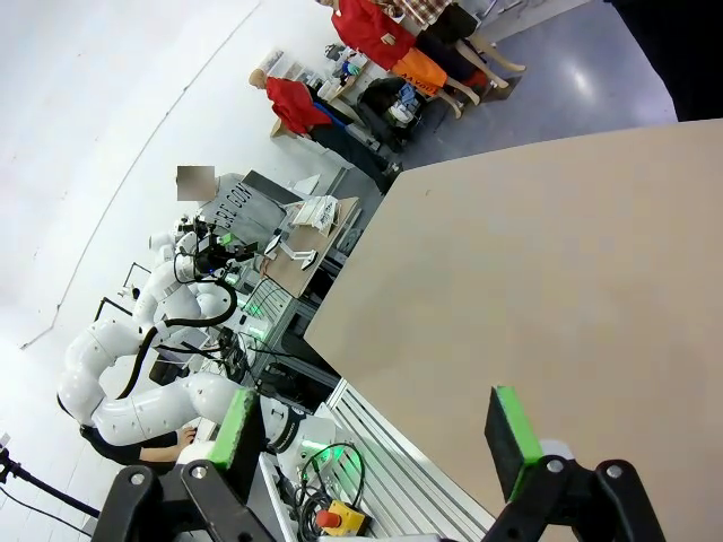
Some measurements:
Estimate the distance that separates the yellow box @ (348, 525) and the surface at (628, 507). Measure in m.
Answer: 0.808 meters or so.
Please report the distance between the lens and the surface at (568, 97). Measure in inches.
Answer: 86.0 inches, roughly.
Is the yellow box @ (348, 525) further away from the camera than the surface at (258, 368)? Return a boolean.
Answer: false
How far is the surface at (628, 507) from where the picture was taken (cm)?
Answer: It's about 7.1 centimeters away.
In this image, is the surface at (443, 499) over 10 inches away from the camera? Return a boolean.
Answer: true
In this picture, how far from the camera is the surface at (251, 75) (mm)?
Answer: I'd estimate 4026 millimeters.
